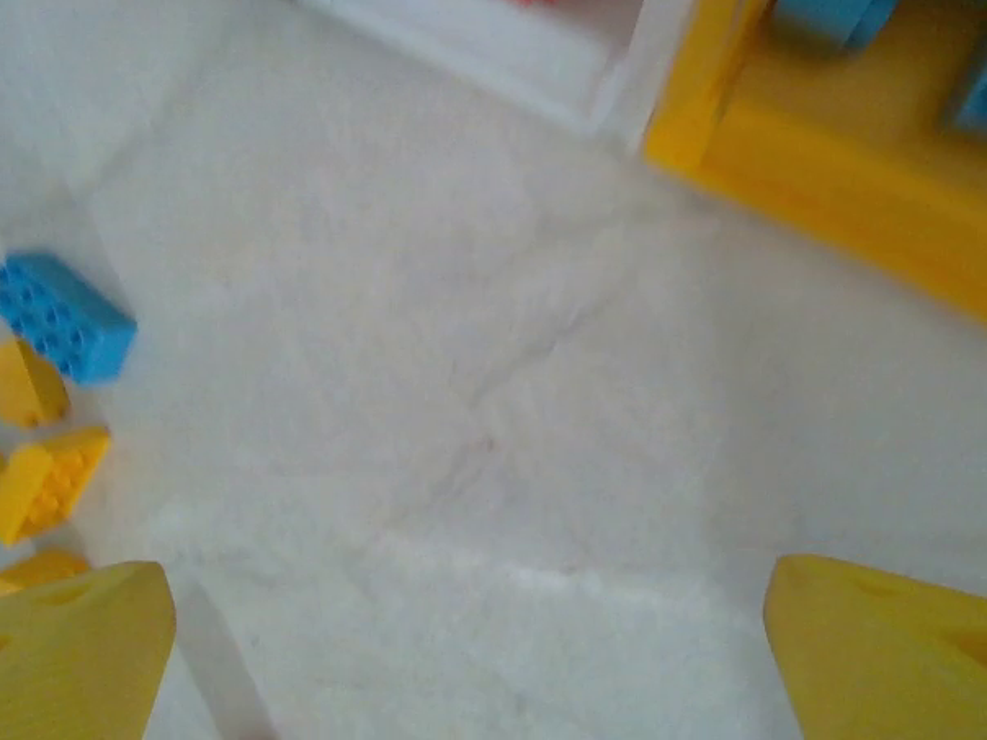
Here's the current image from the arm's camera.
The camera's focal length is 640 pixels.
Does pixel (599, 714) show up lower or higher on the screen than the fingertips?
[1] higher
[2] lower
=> [2]
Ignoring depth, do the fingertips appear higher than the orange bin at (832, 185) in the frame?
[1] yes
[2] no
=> [2]
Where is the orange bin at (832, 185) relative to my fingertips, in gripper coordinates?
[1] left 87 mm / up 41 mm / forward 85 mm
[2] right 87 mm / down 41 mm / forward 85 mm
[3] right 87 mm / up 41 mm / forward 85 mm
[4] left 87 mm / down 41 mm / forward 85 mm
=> [3]
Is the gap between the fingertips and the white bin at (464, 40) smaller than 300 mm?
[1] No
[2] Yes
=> [2]
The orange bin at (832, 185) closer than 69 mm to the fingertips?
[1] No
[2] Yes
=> [1]
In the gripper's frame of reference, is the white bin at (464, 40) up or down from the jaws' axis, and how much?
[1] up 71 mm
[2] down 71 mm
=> [1]
